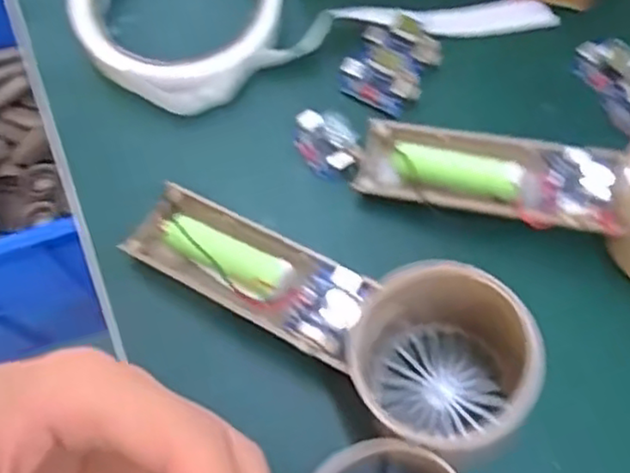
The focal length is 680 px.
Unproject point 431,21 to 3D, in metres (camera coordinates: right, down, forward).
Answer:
(0.056, -0.103, 0.324)

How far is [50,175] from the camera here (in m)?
1.003

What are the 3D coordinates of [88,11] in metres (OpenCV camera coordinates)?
(-0.101, -0.100, 0.306)

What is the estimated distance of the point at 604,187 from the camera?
25.3 cm

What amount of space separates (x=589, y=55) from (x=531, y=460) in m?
0.185

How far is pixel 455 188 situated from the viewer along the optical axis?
0.274 m

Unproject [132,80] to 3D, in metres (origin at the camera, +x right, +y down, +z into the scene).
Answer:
(-0.079, -0.068, 0.298)

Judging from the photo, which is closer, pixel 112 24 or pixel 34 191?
pixel 112 24

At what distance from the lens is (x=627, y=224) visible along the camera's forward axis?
0.823 feet

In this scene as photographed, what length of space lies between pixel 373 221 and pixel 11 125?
0.835 meters

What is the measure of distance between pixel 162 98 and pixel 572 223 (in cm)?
17.9

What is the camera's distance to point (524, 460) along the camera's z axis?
0.248 m

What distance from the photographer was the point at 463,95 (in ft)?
1.029

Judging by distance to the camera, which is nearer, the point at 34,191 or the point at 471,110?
the point at 471,110

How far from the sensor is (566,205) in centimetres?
25.9

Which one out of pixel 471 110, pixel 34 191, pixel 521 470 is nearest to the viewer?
pixel 521 470

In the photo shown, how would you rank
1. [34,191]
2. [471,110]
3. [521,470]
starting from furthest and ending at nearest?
[34,191] > [471,110] > [521,470]

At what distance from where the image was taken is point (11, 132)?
977 mm

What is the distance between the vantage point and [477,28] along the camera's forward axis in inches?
12.90

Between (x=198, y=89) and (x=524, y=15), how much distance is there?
16.2 cm

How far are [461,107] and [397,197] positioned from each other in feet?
0.211
